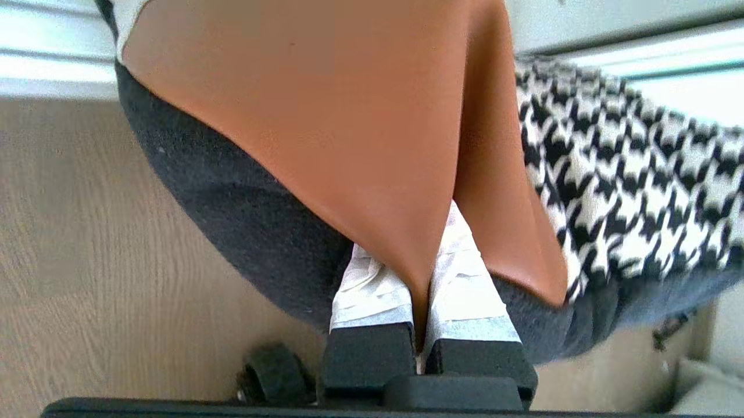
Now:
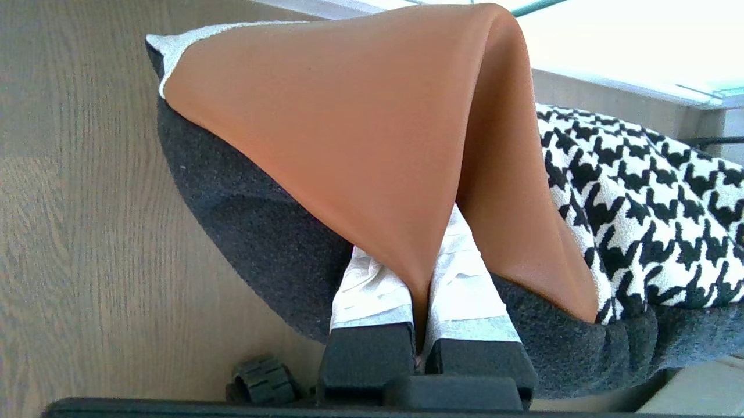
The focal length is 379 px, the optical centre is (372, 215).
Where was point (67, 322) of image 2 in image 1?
out of view
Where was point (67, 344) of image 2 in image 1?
out of view
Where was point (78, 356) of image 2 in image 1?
out of view
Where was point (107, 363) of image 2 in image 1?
out of view
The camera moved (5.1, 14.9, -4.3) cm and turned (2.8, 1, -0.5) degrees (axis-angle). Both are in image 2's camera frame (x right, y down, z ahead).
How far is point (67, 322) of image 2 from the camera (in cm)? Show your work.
In image 1: out of view, so can't triangulate
Estimated depth ≈ 44.0 cm
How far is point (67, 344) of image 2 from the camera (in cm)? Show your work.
In image 1: out of view, so can't triangulate
Estimated depth ≈ 44.4 cm
